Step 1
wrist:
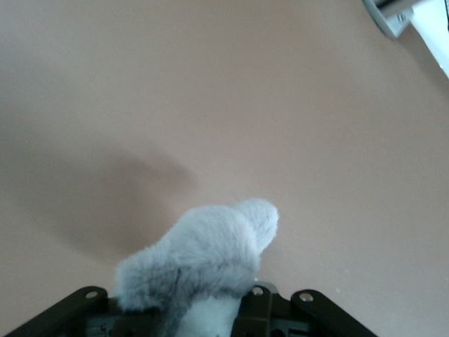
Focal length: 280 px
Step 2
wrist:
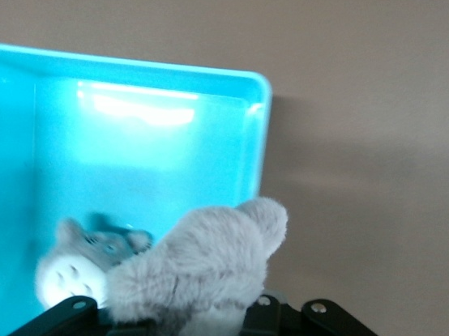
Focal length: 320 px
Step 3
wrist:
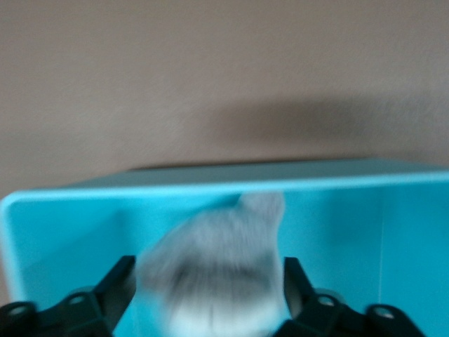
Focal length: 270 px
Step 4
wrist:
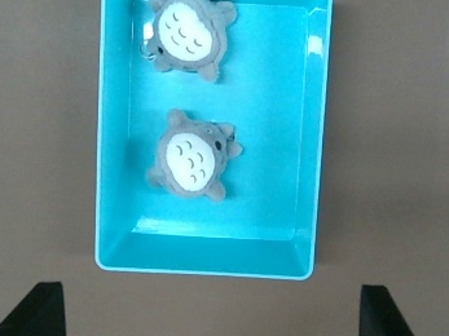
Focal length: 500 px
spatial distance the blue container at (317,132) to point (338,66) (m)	0.12
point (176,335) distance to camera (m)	0.69
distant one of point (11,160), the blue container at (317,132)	point (11,160)
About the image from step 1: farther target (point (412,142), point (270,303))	point (412,142)
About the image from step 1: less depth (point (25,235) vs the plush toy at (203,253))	plush toy at (203,253)
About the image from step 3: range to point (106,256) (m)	0.21
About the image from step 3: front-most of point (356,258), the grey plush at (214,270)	grey plush at (214,270)
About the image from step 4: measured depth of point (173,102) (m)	0.64
